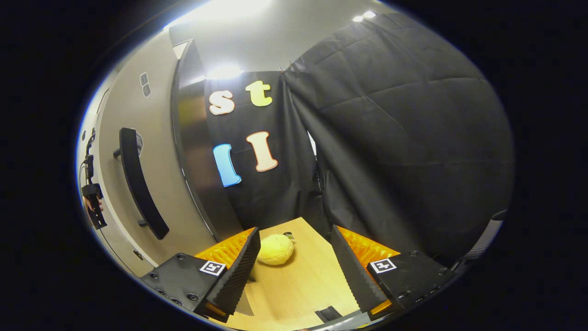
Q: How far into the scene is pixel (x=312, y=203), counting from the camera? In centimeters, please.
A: 105.5 centimeters
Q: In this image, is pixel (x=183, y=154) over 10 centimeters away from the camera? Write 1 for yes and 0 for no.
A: 1
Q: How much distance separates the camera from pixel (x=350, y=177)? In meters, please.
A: 0.756 meters
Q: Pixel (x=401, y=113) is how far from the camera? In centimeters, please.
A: 43.1 centimeters
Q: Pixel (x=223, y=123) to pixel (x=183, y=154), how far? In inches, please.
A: 29.5 inches
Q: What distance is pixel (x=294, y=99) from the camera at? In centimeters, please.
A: 108.6 centimeters
